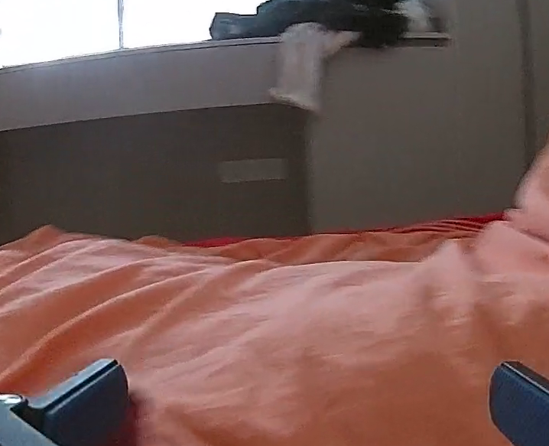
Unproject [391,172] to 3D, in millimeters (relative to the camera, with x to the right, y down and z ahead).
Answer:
(363, -158, 1736)

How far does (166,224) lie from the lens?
226.1 centimetres

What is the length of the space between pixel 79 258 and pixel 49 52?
191.5cm

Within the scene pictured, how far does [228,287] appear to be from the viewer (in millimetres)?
557

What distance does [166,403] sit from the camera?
31.5 centimetres

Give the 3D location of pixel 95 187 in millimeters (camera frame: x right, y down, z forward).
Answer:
(-728, -146, 2211)

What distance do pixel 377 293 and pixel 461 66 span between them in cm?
145.3

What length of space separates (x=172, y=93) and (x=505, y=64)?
106.1cm

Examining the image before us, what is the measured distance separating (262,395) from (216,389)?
1.24 inches

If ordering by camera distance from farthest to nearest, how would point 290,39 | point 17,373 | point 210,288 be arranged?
point 290,39, point 210,288, point 17,373

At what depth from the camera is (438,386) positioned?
296mm

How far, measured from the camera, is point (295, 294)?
51.2cm

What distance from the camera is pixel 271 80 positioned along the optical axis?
1.668m

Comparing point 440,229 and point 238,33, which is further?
point 238,33

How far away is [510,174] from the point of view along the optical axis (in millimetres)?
1747

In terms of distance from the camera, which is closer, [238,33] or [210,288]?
[210,288]

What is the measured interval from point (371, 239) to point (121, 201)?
4.464 ft

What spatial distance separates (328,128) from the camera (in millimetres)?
1697

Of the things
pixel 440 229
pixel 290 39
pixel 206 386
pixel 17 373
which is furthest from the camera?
pixel 290 39

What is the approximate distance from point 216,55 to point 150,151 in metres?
0.668

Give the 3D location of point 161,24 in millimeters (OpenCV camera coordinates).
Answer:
(-511, -881, 2381)

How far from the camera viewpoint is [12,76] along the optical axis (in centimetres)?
163.0

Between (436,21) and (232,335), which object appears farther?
(436,21)
